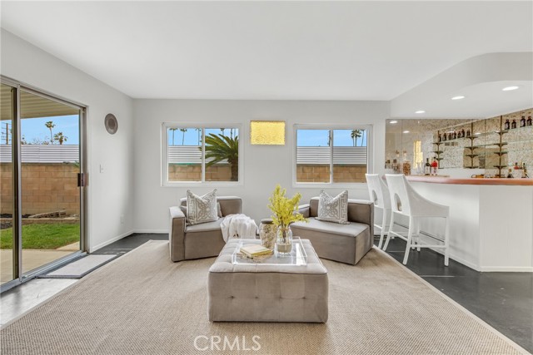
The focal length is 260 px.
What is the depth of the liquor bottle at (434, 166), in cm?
469.9
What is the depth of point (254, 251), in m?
2.288
